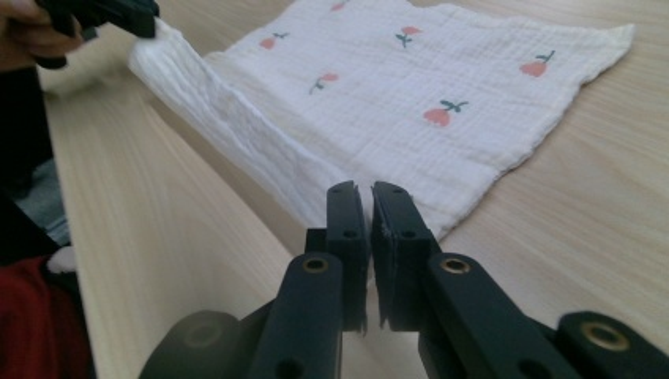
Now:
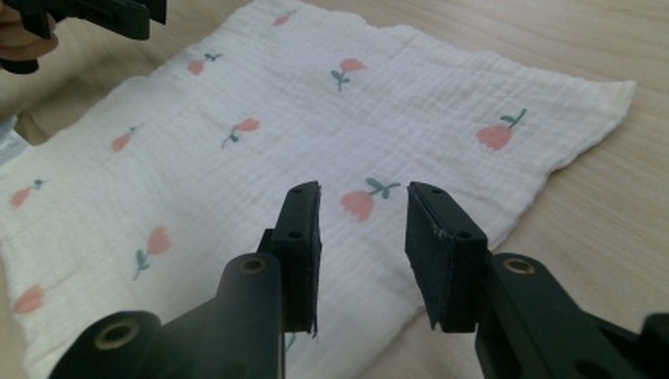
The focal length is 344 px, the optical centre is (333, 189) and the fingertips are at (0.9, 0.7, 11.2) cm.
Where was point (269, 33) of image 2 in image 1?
[328, 16]
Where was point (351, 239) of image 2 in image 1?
[438, 137]
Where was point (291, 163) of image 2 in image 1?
[375, 97]
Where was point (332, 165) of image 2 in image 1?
[409, 95]
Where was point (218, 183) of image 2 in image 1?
[317, 116]
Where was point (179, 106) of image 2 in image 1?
[260, 70]
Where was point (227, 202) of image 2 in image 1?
[329, 126]
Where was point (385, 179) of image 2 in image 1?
[455, 100]
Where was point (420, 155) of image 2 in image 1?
[478, 84]
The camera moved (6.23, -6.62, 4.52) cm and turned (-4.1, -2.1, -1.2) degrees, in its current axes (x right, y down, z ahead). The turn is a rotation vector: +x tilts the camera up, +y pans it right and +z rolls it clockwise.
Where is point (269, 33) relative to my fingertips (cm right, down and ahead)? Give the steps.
Same point in image 1: (328, 16)
Lens distortion: small
Without the rotation = (328, 16) rotated by (4.1, 2.1, 1.2) degrees = (345, -16)
Shift in x = 345 - 269 = 76 px
Pixels from centre = 345 - 333 = 12 px
Depth = (focal length * move right - pixels from centre * move ahead) / shift = (344 * 6.23 - 12 * 4.52) / 76 = (2143.12 - 54.24) / 76 = 2088.88 / 76 = 27.5 cm
Right of the camera = (x - centre x) * depth / focal length = (269 - 333) * 27.5 / 344 = -5.1 cm
Down from the camera = (y - centre y) * depth / focal length = (33 - 189) * 27.5 / 344 = -12.5 cm
Offset = (right, down, depth) - fingertips = (-5.1, -12.5, 27.5) - (0.9, 0.7, 11.2) = (-6.0, -13.2, 16.3) cm
Would the fingertips close on that exact spot? no
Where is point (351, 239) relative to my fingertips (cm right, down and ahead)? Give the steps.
Same point in image 1: (438, 137)
Lens distortion: small
Without the rotation = (438, 137) rotated by (4.1, 2.1, 1.2) degrees = (455, 113)
Shift in y = 113 - 239 = -126 px
Pixels from centre = 113 - 189 = -76 px
Depth = (focal length * move down - pixels from centre * move ahead) / shift = (344 * (-6.62) - (-76) * 4.52) / (-126) = (-2277.28 - (-343.52)) / (-126) = -1933.76 / (-126) = 15.3 cm
Right of the camera = (x - centre x) * depth / focal length = (351 - 333) * 15.3 / 344 = 0.8 cm
Down from the camera = (y - centre y) * depth / focal length = (239 - 189) * 15.3 / 344 = 2.2 cm
Offset = (right, down, depth) - fingertips = (0.8, 2.2, 15.3) - (0.9, 0.7, 11.2) = (-0.1, 1.5, 4.1) cm
Would the fingertips close on that exact spot? no
